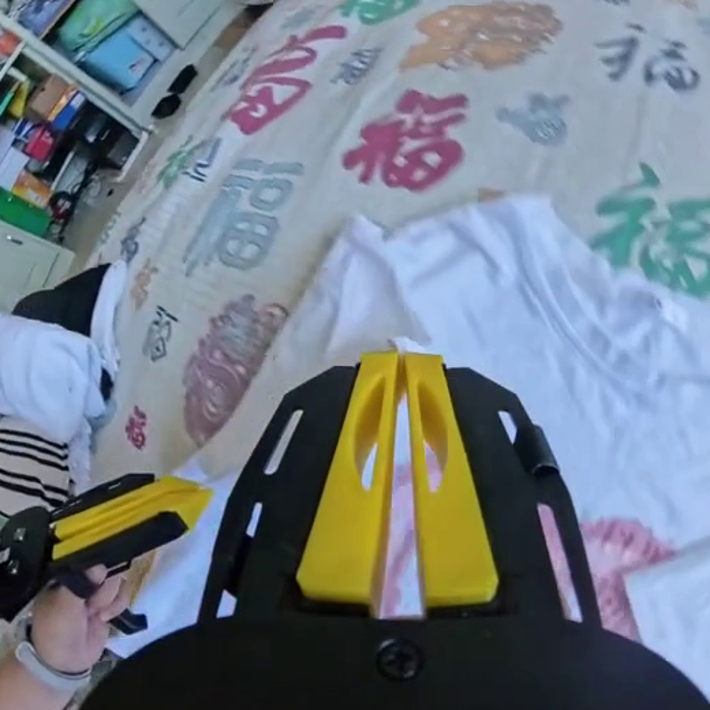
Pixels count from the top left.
which is deeper the spot at pixel <621, 407> or the spot at pixel <336, 160>
Answer in a sentence.
=> In this photo, of the spot at pixel <621, 407> and the spot at pixel <336, 160>, the more distant one is the spot at pixel <336, 160>.
What's the camera's distance to the spot at pixel <180, 240> (mm)? Answer in a sentence.
=> The spot at pixel <180, 240> lies at roughly 495 mm from the camera.
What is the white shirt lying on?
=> A bedspread with printed Chinese characters
I want to know how far the white short sleeve shirt at <636, 355> is from the camera. Use mm. Answer in a sentence.
=> The white short sleeve shirt at <636, 355> sits 222 mm from the camera.
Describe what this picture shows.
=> A black and yellow gripper is held over a white shirt spread on a bed with a colorful character print, while a hand holds a second similar gripper at the left, near a pile of clothes and cluttered shelves.
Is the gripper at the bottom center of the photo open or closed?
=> It is closed or nearly closed, with its yellow jaw tips together.
which one closer to camera, the spot at pixel <107, 98> or the patterned bedspread at <514, 43>? Answer in a sentence.
=> Comparing the spot at pixel <107, 98> with the patterned bedspread at <514, 43>, the nearer to the camera is the patterned bedspread at <514, 43>.
